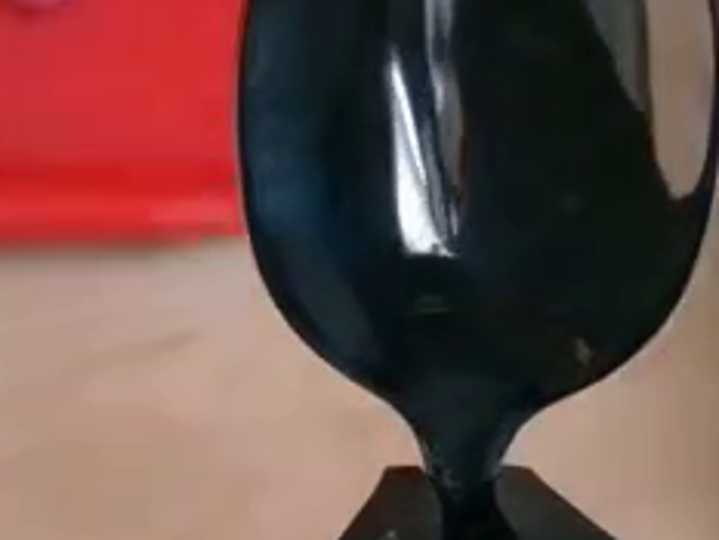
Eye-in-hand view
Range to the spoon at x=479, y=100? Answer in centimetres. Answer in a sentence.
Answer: Along the camera's viewing axis, the spoon at x=479, y=100 is 9.8 centimetres out.
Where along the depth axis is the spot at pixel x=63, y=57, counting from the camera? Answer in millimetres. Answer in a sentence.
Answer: From where the picture was taken, the spot at pixel x=63, y=57 is about 253 millimetres away.
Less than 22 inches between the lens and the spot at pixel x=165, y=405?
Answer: yes
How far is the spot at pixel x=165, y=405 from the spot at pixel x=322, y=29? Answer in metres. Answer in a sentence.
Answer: The vector from the spot at pixel x=165, y=405 to the spot at pixel x=322, y=29 has a length of 0.180 metres.
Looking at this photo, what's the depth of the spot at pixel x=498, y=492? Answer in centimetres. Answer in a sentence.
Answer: In camera coordinates, the spot at pixel x=498, y=492 has a depth of 9.6 centimetres.
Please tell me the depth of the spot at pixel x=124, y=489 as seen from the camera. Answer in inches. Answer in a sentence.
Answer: Along the camera's viewing axis, the spot at pixel x=124, y=489 is 9.9 inches out.
